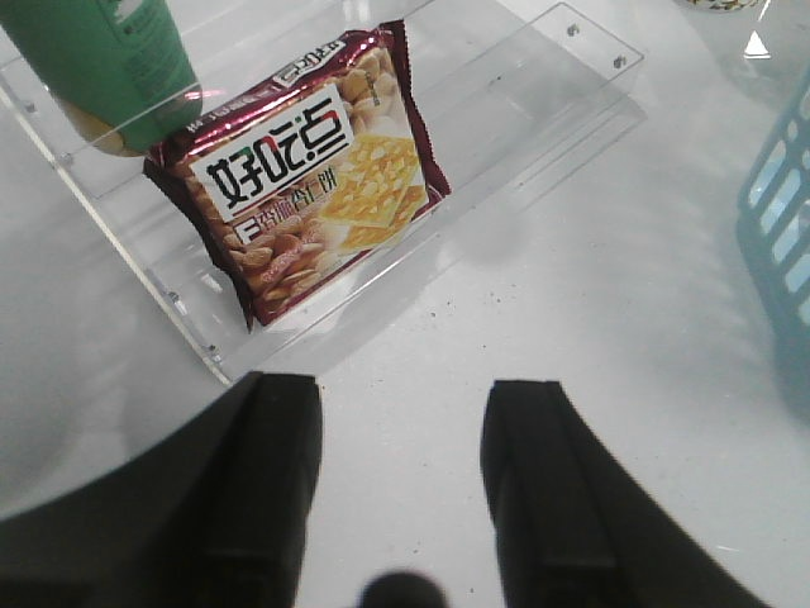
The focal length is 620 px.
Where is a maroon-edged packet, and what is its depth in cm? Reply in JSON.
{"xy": [308, 171], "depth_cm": 31.5}
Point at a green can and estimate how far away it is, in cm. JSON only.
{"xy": [110, 60], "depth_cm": 26.4}
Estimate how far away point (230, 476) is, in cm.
8.8
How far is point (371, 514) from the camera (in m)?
0.322
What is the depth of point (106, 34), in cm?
25.5
